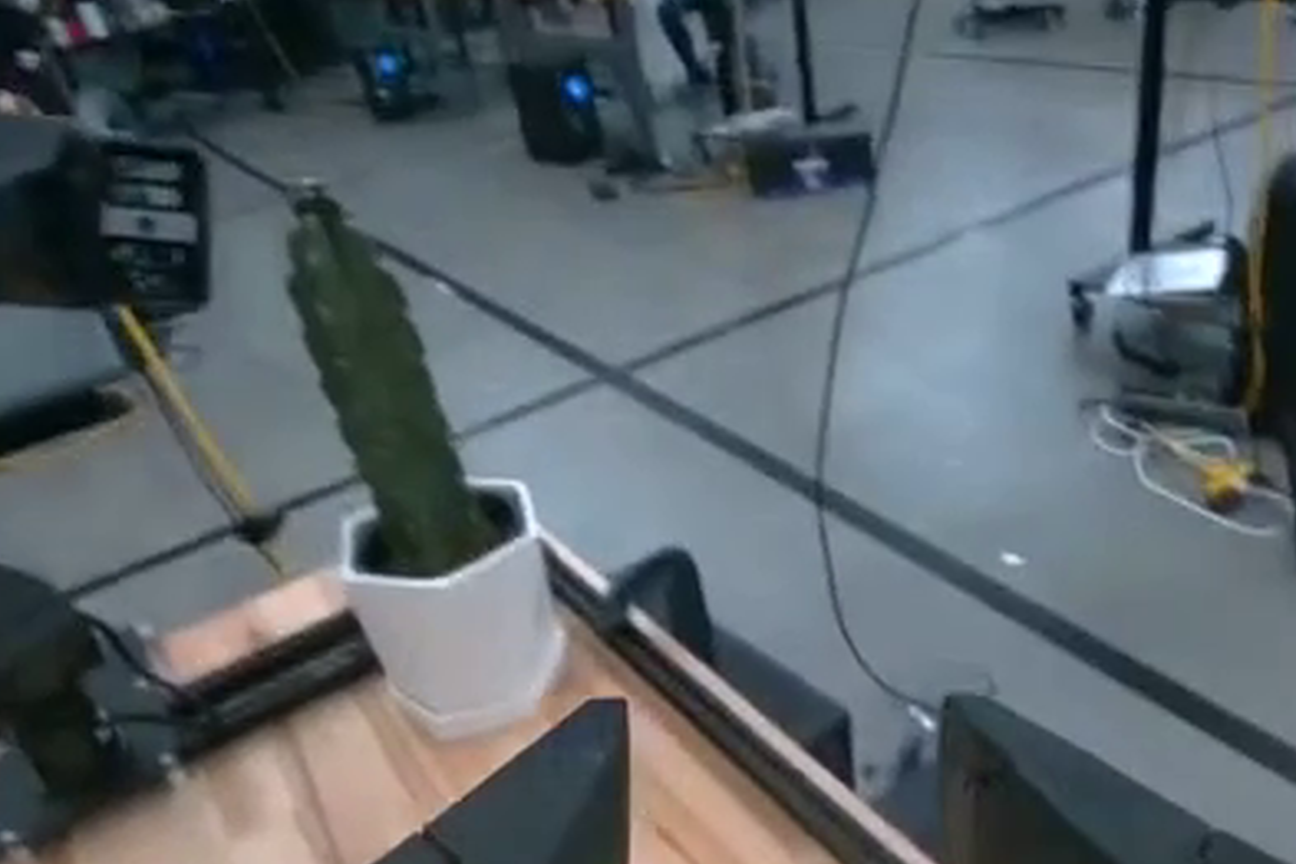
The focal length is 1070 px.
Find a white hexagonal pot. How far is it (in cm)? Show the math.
Position in the image: (469, 638)
Edges: (372, 635), (549, 585)
Size in the image = sqrt((549 - 372)^2 + (635 - 585)^2) = 184 px
Physical size ≈ 12.2 cm
Depth = focal length * physical size / size in the image = 1070 * 12.2 / 184 = 70.9 cm
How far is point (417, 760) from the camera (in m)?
0.743
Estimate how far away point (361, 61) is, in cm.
649.7
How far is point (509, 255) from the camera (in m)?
4.540
